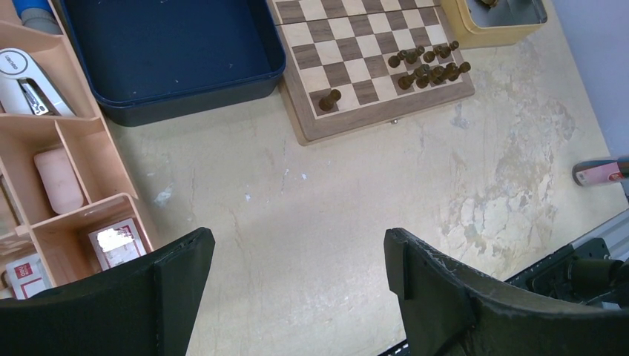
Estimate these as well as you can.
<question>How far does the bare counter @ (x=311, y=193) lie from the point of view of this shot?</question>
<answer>It's roughly 38.3 centimetres from the lens.</answer>
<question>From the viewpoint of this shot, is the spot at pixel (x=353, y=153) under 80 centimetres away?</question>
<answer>Yes</answer>
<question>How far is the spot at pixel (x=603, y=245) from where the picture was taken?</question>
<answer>Estimated at 54.6 centimetres.</answer>
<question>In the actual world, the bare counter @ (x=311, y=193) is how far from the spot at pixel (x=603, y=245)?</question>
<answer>53.5 centimetres</answer>
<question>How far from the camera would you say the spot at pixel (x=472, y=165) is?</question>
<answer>Its depth is about 48.5 centimetres.</answer>
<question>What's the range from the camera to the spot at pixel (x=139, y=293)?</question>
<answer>It's 8.4 centimetres away.</answer>
